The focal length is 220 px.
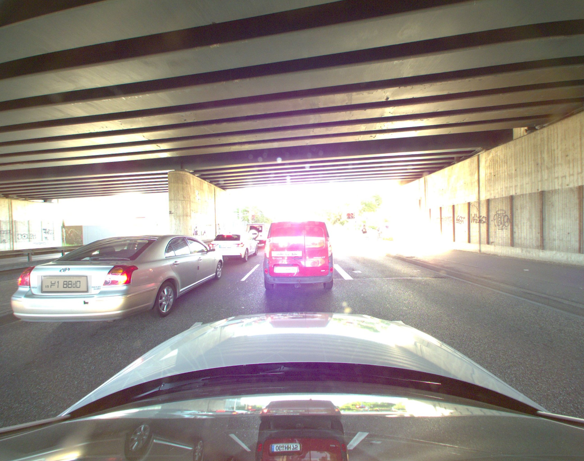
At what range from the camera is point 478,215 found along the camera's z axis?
1027cm

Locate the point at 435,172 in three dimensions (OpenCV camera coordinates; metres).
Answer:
(8.54, -3.42, 13.42)

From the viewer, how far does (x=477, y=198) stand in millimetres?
10308

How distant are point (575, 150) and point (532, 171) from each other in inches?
51.0

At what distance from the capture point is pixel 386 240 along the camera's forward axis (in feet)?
67.2

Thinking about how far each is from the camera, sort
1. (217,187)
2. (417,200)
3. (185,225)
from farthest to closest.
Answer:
1. (217,187)
2. (417,200)
3. (185,225)

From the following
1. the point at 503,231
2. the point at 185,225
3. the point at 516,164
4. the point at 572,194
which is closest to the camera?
the point at 572,194

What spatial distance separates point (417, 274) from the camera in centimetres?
706

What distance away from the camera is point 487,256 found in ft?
29.9

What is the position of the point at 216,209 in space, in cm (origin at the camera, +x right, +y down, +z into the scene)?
(-619, -153, 1696)

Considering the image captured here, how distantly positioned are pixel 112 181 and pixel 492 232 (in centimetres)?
2348

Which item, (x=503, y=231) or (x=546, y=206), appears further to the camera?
(x=503, y=231)

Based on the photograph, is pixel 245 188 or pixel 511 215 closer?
pixel 511 215

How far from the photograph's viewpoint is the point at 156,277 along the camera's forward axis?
3633 millimetres

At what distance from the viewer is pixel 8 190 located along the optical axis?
1797 cm

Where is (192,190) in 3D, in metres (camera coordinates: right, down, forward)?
(-6.26, -2.31, 13.19)

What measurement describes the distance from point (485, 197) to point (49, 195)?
3378 centimetres

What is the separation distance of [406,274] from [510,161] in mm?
6601

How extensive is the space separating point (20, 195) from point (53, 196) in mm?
2182

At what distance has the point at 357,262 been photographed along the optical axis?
972 centimetres

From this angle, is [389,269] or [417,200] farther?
[417,200]

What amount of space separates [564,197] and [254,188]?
17869mm

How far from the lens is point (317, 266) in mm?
5209
